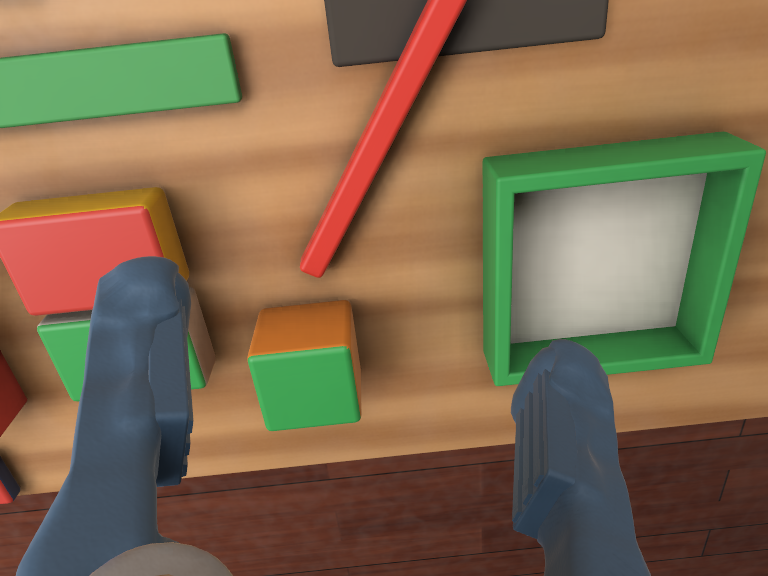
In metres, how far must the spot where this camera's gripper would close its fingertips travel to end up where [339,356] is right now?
0.170

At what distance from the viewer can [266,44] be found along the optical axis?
0.259 m

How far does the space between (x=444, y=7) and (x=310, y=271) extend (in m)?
0.145

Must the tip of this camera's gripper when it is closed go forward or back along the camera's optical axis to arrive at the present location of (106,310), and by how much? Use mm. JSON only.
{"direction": "back", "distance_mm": 28}

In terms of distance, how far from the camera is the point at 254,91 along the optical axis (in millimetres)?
269

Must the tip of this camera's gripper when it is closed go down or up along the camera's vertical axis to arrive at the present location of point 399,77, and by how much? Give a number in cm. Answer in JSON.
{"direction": "up", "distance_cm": 10.7}

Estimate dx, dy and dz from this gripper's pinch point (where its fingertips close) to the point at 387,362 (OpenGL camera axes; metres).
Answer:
(0.007, -0.036, -0.233)

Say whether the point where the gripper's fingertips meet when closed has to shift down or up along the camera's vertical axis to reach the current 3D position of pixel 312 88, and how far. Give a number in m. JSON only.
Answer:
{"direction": "up", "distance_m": 0.108}

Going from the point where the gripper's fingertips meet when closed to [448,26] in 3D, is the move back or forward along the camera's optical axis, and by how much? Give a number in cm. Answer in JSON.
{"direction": "forward", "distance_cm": 12.1}

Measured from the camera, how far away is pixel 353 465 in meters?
1.465

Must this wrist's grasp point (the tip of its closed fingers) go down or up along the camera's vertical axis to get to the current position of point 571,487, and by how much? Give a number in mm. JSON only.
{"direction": "down", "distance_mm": 21}

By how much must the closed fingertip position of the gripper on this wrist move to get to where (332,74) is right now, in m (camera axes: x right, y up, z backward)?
(-0.020, 0.114, -0.144)

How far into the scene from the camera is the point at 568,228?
0.308 metres

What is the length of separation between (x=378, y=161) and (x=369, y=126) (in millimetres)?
17

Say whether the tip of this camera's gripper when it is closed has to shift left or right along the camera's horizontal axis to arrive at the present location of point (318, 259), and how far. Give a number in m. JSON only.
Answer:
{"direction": "left", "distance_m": 0.031}

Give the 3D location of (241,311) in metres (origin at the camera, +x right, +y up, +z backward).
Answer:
(-0.085, -0.014, -0.331)

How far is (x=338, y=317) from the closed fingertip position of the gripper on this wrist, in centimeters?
19.0

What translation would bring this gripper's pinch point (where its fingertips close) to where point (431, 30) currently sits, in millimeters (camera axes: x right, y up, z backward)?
(25, 124, -121)

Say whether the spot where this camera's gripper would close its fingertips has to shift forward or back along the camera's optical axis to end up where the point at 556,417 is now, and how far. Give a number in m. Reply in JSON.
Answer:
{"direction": "back", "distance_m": 0.019}

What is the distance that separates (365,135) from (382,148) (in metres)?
0.010
